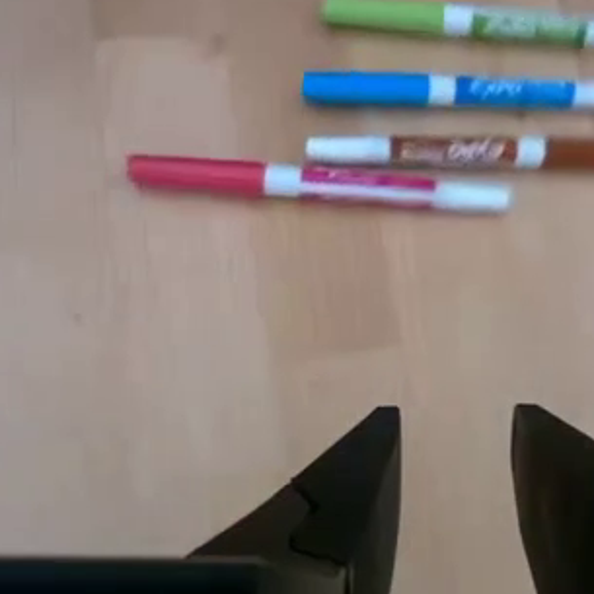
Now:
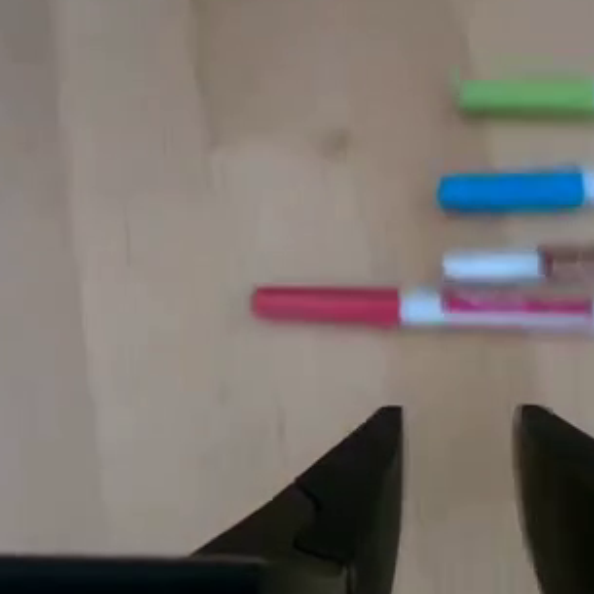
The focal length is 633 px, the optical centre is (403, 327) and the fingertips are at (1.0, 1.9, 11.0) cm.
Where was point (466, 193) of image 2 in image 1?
[326, 85]
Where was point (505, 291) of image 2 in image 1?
[359, 169]
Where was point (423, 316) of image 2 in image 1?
[284, 188]
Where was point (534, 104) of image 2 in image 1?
[387, 17]
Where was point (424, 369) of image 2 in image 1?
[285, 234]
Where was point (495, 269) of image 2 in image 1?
[351, 150]
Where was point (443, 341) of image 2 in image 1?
[301, 210]
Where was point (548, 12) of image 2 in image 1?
out of view
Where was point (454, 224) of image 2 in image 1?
[316, 115]
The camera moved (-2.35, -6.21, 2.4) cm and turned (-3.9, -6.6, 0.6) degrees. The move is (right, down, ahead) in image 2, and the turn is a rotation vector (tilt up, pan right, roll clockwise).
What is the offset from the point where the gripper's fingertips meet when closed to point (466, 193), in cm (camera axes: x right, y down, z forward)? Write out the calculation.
Match in image 1: (326, 85)
Lens distortion: small
Without the rotation = (326, 85) rotated by (3.9, 6.6, -0.6) degrees = (395, 37)
Parallax in y = 37 - 193 = -156 px
Pixels from centre = 37 - 327 = -290 px
Depth = (focal length × move down - pixels from centre × move ahead) / parallax = (633 × (-6.21) - (-290) × 2.4) / (-156) = (-3930.93 - (-696)) / (-156) = -3234.93 / (-156) = 20.7 cm
Right of the camera = (x - centre x) × depth / focal length = (466 - 403) × 20.7 / 633 = 2.1 cm
Down from the camera = (y - centre y) × depth / focal length = (193 - 327) × 20.7 / 633 = -4.4 cm
Offset = (right, down, depth) - fingertips = (2.1, -4.4, 20.7) - (1.0, 1.9, 11.0) = (1.1, -6.3, 9.7) cm
Would the fingertips close on that exact spot? no
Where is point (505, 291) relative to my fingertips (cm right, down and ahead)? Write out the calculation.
Match in image 1: (359, 169)
Lens distortion: small
Without the rotation = (359, 169) rotated by (3.9, 6.6, -0.6) degrees = (430, 123)
Parallax in y = 123 - 291 = -168 px
Pixels from centre = 123 - 327 = -204 px
Depth = (focal length × move down - pixels from centre × move ahead) / parallax = (633 × (-6.21) - (-204) × 2.4) / (-168) = (-3930.93 - (-489.6)) / (-168) = -3441.33 / (-168) = 20.5 cm
Right of the camera = (x - centre x) × depth / focal length = (505 - 403) × 20.5 / 633 = 3.3 cm
Down from the camera = (y - centre y) × depth / focal length = (291 - 327) × 20.5 / 633 = -1.2 cm
Offset = (right, down, depth) - fingertips = (3.3, -1.2, 20.5) - (1.0, 1.9, 11.0) = (2.3, -3.1, 9.5) cm
Would the fingertips close on that exact spot? no
